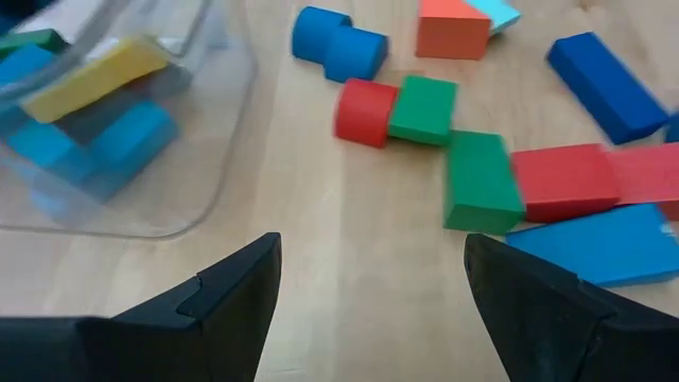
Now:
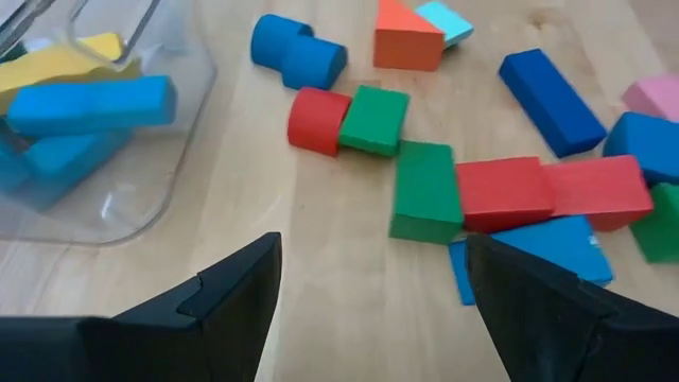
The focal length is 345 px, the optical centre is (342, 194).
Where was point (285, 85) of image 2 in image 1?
[327, 77]
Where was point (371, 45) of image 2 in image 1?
[414, 34]
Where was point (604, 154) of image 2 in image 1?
[666, 140]
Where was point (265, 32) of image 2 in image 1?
[307, 24]
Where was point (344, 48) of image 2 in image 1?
[386, 38]
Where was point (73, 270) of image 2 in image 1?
[133, 262]
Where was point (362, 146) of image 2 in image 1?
[411, 137]
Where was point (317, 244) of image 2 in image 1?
[370, 236]
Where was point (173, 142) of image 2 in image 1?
[220, 137]
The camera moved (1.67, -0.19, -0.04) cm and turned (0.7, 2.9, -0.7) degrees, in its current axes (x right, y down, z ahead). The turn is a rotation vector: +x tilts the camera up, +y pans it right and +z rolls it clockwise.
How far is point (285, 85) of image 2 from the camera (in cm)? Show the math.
In image 1: (327, 77)
Lens distortion: small
Without the rotation = (327, 77) rotated by (-0.7, -2.9, 0.7) degrees = (311, 81)
Disparity in x = 311 - 285 = 26 px
Pixels from centre = 311 - 342 = -31 px
Depth = (focal length · move right - pixels from centre · move ahead) / disparity = (345 · 1.67 - (-31) · (-0.04)) / 26 = (576.15 - 1.24) / 26 = 574.91 / 26 = 22.1 cm
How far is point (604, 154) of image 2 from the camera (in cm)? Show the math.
In image 1: (666, 140)
Lens distortion: small
Without the rotation = (666, 140) rotated by (-0.7, -2.9, 0.7) degrees = (635, 150)
Disparity in x = 635 - 604 = 31 px
Pixels from centre = 635 - 342 = 293 px
Depth = (focal length · move right - pixels from centre · move ahead) / disparity = (345 · 1.67 - 293 · (-0.04)) / 31 = (576.15 - (-11.72)) / 31 = 587.87 / 31 = 19.0 cm
